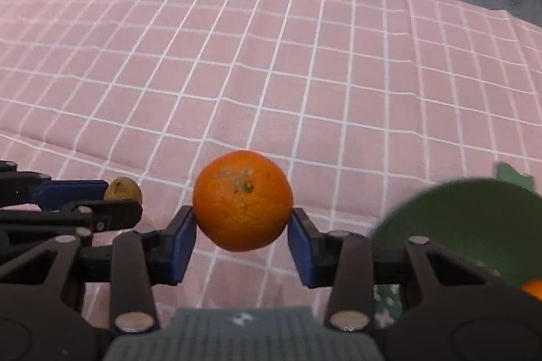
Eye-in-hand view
* **the pitted peel aperture needed:** 38 mm
* **sensor-to-white grid distance:** 354 mm
